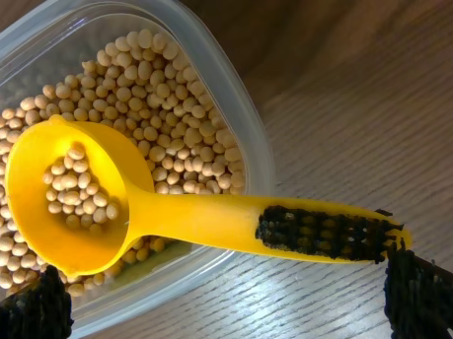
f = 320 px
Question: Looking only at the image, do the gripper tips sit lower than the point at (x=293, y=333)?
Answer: Nope

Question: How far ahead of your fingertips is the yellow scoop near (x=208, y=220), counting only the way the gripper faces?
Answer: 2.8 cm

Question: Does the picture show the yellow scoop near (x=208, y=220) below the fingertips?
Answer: Nope

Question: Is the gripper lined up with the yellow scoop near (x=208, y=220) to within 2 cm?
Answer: Yep

